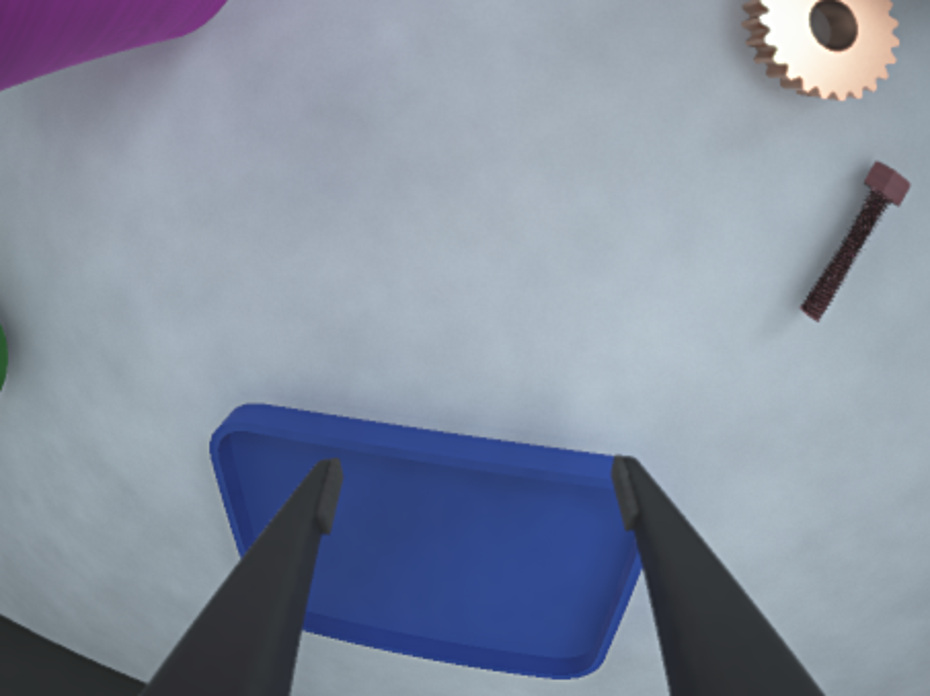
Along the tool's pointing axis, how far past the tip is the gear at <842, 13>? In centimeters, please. 4.2 cm or so.
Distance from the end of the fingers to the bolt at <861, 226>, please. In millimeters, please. Around 127 mm to the bolt at <861, 226>.
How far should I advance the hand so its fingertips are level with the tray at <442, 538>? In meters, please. 0.057 m from the fingertips.
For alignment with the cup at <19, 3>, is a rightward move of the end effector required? no
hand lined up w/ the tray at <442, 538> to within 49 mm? no
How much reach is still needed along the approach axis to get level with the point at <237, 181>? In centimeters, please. About 8.0 cm.
